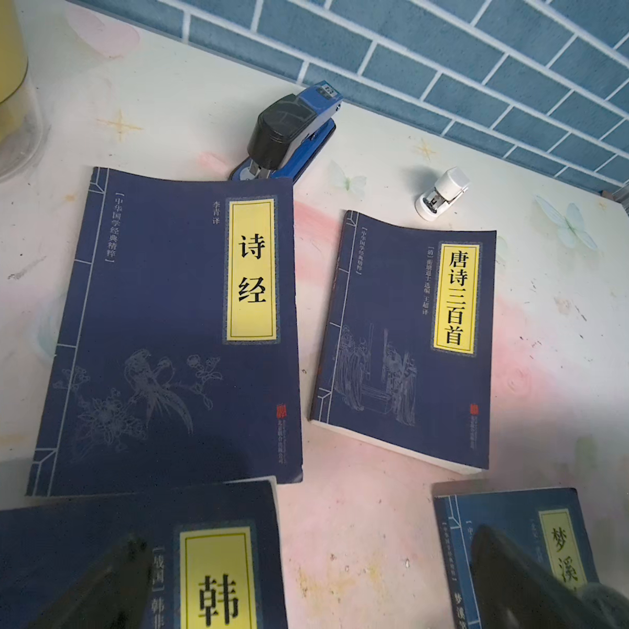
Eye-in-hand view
(1) If you stood in front of the camera looking at it, would the book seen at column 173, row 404 be on your right?
Solution: Yes.
(2) Looking from the camera, where would a wedge on the book stop it from drifting sideways into the blue stapler, left or right?
Solution: Right.
(3) If the gripper ignored the item closer to the image's top edge, which of the book or the blue stapler would it pick?
Solution: The book.
